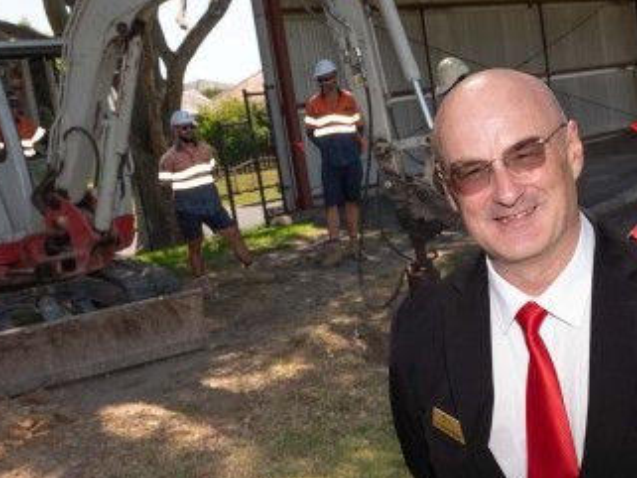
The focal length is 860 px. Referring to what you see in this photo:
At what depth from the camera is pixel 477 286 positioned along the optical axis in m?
1.86

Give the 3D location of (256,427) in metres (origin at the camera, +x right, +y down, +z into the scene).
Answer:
(-0.44, 1.37, 6.30)

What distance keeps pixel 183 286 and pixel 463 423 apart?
886 cm

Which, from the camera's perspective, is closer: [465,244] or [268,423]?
[268,423]

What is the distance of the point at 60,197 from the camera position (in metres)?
9.13

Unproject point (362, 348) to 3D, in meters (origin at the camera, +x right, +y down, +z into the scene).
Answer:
(0.40, 0.97, 7.62)

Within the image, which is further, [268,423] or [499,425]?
[268,423]

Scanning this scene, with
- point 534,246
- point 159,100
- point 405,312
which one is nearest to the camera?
point 534,246

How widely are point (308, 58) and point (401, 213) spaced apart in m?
11.3

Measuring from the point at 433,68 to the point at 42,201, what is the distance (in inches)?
502

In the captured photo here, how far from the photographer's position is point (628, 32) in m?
24.0

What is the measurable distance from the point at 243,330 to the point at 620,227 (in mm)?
4987

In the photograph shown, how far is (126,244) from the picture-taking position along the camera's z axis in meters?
9.55

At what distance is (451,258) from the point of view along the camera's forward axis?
9.94m

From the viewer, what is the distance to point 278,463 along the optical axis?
5616 millimetres

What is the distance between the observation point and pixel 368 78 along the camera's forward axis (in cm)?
781

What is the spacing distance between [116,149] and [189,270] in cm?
328

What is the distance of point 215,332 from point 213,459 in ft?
10.8

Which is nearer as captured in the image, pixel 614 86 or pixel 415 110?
pixel 415 110

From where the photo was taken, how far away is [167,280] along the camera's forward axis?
9.47m

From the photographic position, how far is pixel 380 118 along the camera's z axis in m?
7.76

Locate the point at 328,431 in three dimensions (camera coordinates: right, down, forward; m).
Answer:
(0.08, 1.34, 6.00)

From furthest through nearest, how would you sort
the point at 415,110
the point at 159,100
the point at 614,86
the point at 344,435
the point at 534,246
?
the point at 614,86
the point at 415,110
the point at 159,100
the point at 344,435
the point at 534,246
